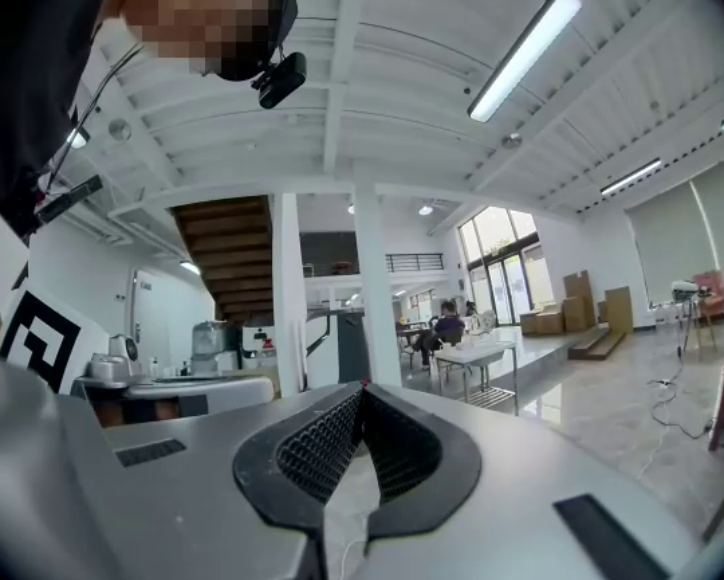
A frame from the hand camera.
how far is it pixel 437,157 to pixel 235,352
Report lengths in feet. Just the number.
Answer:
10.8
Work out how far pixel 235,352 is from the camera's viewpoint. Report lengths in feet. Just the number.
Answer:
7.1
Let me know the depth of pixel 212,353. Report lengths in feet. Just the number.
Answer:
7.0
Please tell me the depth of pixel 276,130 as seen from the camera. Report lengths in feet. Just the number.
Answer:
4.6
